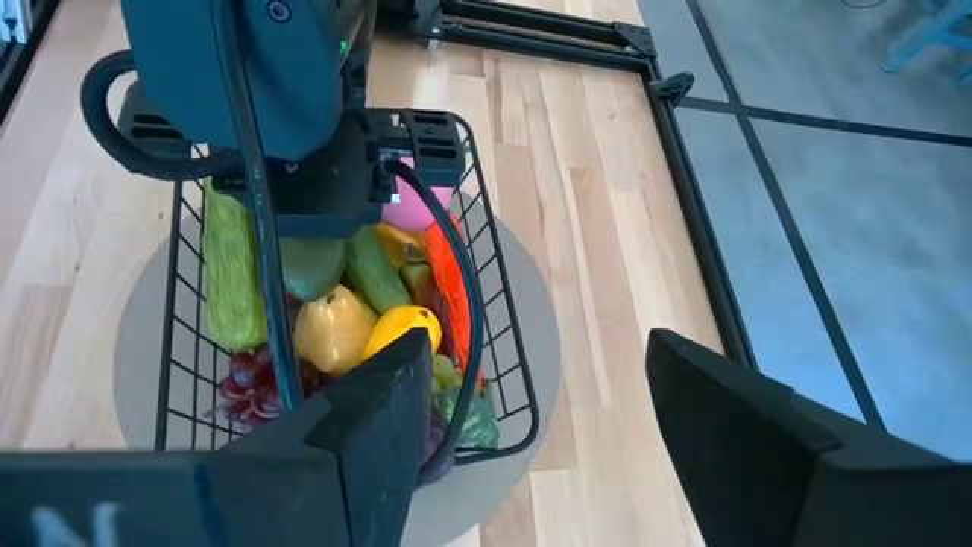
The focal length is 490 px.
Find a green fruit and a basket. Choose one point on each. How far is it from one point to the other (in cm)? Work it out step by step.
Green fruit: at (372, 275), depth ≈ 38.5 cm
Basket: at (193, 427), depth ≈ 37.2 cm
Difference in the image plane ≈ 18.0 cm
Depth difference = 38.5 - 37.2 = 1.3 cm
Distance = √(difference in the image plane² + depth difference²) = √(18.0² + 1.3²) = 18.0 cm
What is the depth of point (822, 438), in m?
0.062
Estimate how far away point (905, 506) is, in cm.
4.9
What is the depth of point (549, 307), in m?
0.505
